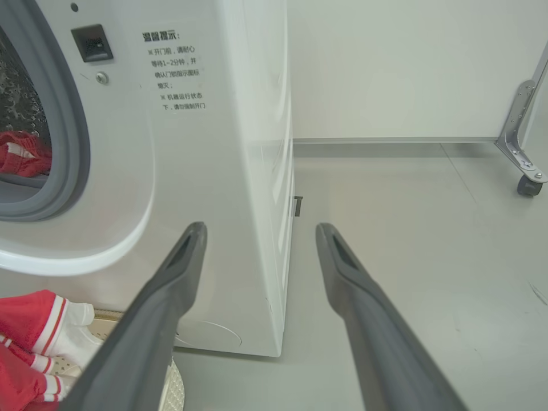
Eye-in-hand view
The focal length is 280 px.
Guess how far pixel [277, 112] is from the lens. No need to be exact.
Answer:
Its depth is about 37 centimetres.
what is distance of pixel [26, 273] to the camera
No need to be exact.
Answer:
I'd estimate 33 centimetres.
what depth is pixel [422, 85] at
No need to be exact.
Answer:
That's 73 centimetres.
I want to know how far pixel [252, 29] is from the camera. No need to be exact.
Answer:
21 centimetres from the camera.
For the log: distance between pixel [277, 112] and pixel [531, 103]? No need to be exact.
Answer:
roughly 77 centimetres
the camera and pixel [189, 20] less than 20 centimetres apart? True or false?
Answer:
True.
